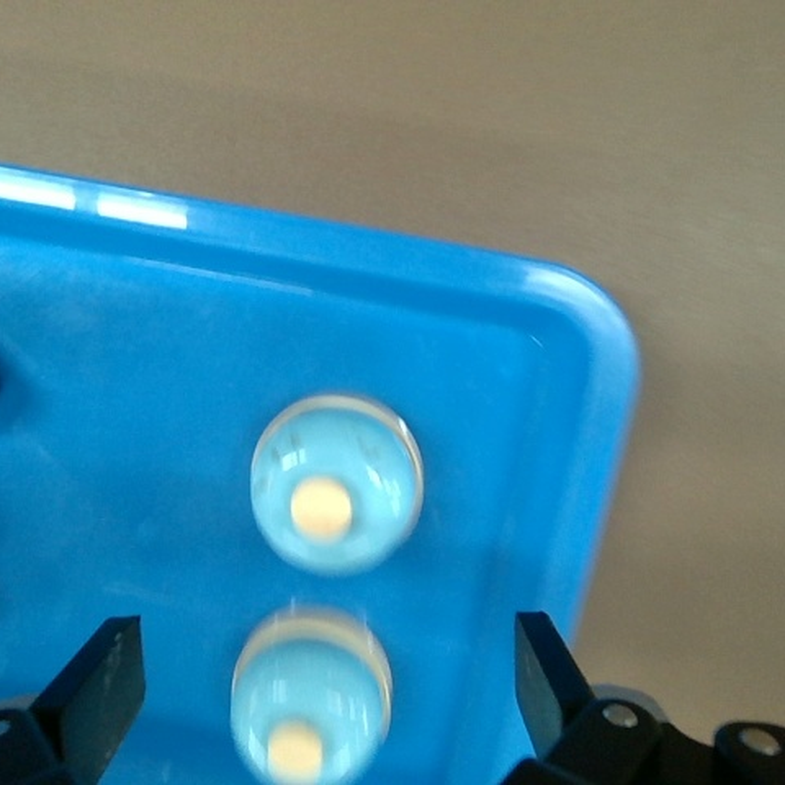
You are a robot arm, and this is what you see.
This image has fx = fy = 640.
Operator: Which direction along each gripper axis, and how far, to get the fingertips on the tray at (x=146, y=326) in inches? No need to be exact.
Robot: 3 to the left / 3 up / 4 forward
